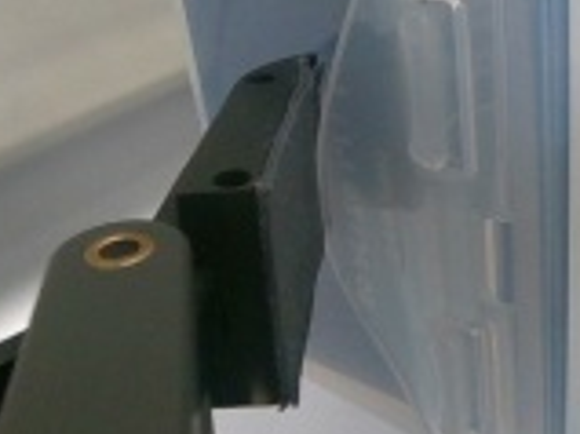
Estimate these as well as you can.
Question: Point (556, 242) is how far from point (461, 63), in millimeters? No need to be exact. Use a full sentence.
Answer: Measured in 3D, the distance from point (461, 63) to point (556, 242) is 33 millimeters.

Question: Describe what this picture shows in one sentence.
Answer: A dark gripper finger with round holes is up against a translucent, bluish plastic object, with a blurry pale background on the left.

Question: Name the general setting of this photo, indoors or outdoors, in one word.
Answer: Indoors

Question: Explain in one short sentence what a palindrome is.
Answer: A palindrome is a word or phrase that reads the same forwards and backwards.

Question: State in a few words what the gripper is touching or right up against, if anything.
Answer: A clear plastic object

